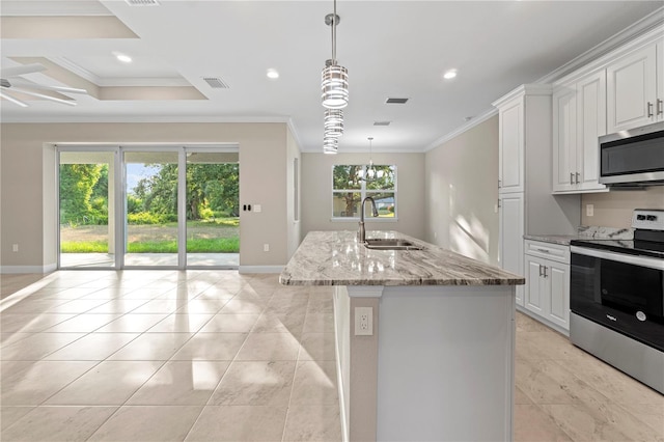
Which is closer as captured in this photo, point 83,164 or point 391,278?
point 391,278

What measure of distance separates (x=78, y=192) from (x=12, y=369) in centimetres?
481

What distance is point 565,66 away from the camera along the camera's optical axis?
3600 millimetres

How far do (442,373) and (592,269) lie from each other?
201 centimetres

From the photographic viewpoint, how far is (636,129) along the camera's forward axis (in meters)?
2.57

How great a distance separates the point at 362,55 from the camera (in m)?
3.44

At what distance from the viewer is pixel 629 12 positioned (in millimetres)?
2660

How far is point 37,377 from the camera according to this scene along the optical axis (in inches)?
89.7

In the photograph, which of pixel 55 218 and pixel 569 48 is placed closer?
pixel 569 48

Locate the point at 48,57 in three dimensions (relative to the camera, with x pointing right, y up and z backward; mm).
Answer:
(-3466, 1996, -4039)

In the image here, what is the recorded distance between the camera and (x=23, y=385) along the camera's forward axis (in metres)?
2.17

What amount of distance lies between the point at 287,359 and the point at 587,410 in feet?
6.30

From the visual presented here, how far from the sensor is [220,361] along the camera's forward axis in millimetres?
2508

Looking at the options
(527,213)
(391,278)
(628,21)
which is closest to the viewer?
(391,278)

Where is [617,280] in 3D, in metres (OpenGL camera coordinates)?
(2.09, -0.44, -2.41)

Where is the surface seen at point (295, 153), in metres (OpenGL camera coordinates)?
(-0.80, 1.48, -7.22)

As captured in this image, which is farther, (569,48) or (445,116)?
(445,116)

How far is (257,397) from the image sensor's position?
6.66 feet

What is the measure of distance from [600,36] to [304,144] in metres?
6.08

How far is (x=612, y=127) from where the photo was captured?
283 centimetres

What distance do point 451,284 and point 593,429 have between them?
4.22 feet

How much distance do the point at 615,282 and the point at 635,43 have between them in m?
1.88

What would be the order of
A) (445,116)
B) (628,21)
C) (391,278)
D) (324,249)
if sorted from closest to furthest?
(391,278) < (324,249) < (628,21) < (445,116)
